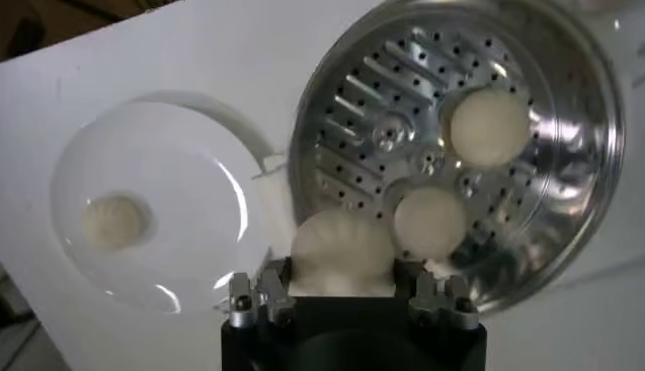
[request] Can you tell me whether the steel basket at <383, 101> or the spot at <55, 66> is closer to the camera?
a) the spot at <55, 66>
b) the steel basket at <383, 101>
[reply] b) the steel basket at <383, 101>
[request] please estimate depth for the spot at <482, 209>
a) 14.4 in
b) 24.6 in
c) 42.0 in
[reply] a) 14.4 in
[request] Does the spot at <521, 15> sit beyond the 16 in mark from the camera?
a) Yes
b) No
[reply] b) No
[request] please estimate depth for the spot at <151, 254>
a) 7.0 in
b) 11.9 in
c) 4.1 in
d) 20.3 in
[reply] d) 20.3 in
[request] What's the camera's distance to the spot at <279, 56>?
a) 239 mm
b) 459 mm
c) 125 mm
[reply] b) 459 mm
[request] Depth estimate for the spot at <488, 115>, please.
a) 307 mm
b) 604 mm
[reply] a) 307 mm
